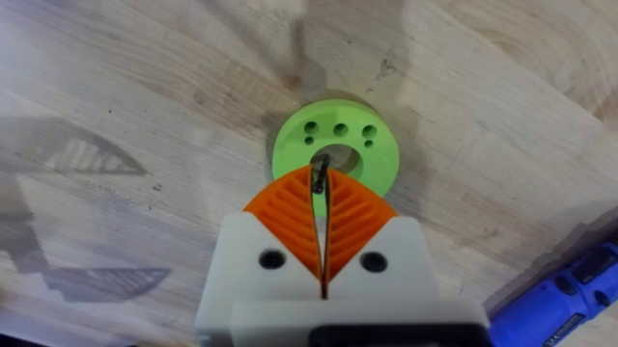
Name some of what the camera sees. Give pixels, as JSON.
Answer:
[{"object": "small black screw", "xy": [319, 177]}]

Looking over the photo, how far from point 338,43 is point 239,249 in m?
0.144

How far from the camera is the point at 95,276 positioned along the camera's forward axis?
31.3 cm

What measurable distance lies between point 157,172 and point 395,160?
0.569 feet

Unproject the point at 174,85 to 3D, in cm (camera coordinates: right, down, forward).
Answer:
(-9.1, -5.4, 23.1)

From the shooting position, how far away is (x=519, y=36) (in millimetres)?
222

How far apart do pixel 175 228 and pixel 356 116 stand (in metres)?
0.176

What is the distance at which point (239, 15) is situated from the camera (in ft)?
0.693

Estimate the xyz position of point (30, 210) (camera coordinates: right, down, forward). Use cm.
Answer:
(-22.2, 3.3, 27.7)

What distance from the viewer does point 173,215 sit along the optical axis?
283 millimetres

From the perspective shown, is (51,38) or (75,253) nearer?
(51,38)

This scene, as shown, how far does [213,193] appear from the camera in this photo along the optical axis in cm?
27.4

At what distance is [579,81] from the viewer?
0.238m

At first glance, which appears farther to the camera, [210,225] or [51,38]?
[210,225]

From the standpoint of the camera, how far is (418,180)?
274 mm

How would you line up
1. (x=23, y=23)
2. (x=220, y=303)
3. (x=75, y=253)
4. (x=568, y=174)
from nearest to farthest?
(x=220, y=303) < (x=23, y=23) < (x=568, y=174) < (x=75, y=253)

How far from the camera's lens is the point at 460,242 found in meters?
0.308

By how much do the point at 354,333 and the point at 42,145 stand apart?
10.17 inches
